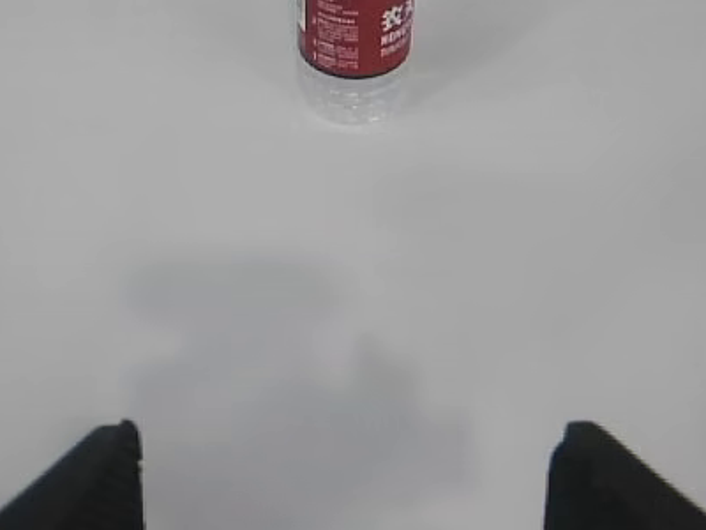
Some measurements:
The spot at (525, 387) is how far from the spot at (106, 0)? Report lengths in mm.
My estimate is 366 millimeters.
how much further back is the spot at (106, 0) compared to the spot at (450, 479)
Report lengths in mm.
Close to 196 millimeters.
Depth to the spot at (336, 23), please. Report lengths in mm.
441 millimeters or so.
